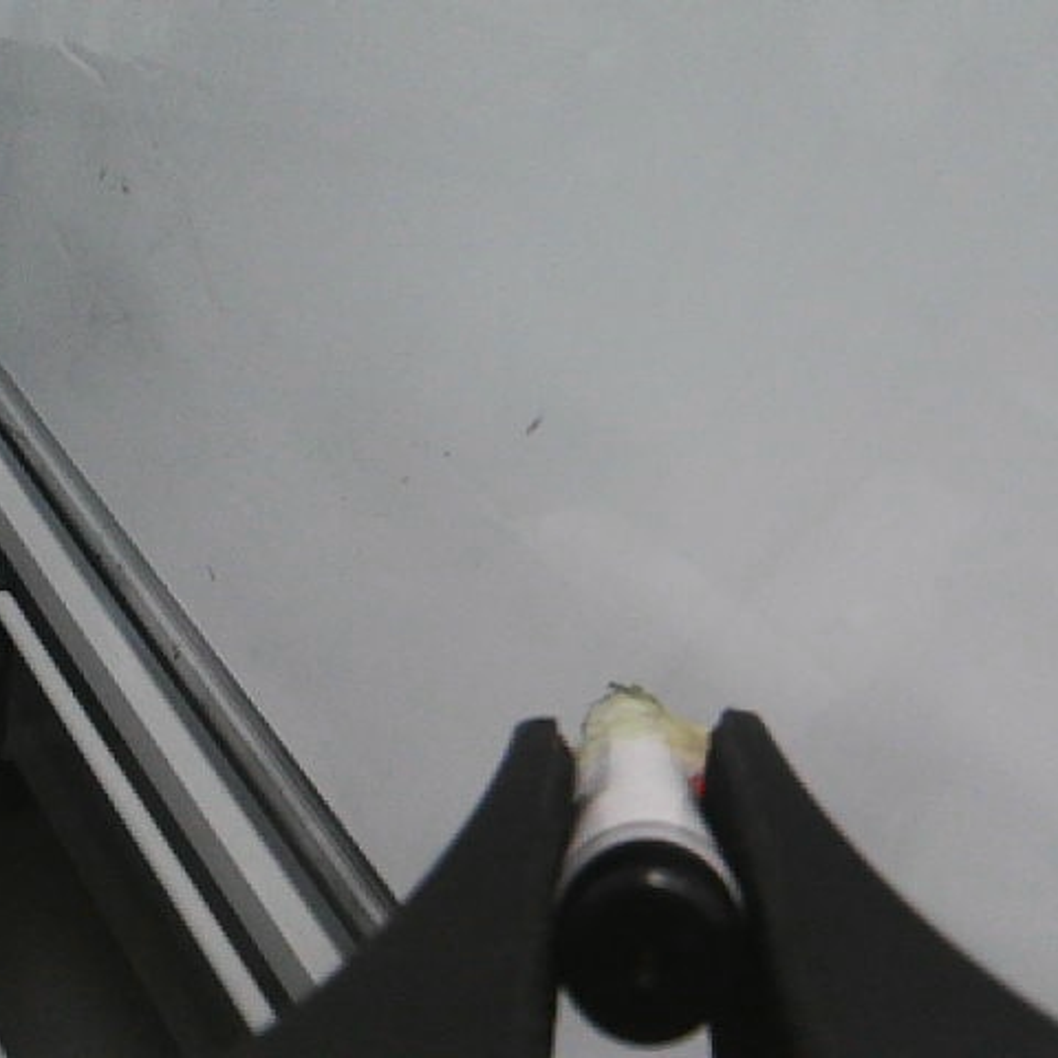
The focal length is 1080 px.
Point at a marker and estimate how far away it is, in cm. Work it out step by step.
Pixel: (646, 893)
Opposite edges: (567, 854), (735, 879)
Size in pixels = sqrt((735 - 567)^2 + (879 - 854)^2) = 170 px
Physical size: about 1.3 cm
Depth = focal length * physical size / size in pixels = 1080 * 1.3 / 170 = 8.3 cm
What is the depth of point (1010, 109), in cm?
18.8
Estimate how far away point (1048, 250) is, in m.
0.19
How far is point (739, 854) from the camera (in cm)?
8.6
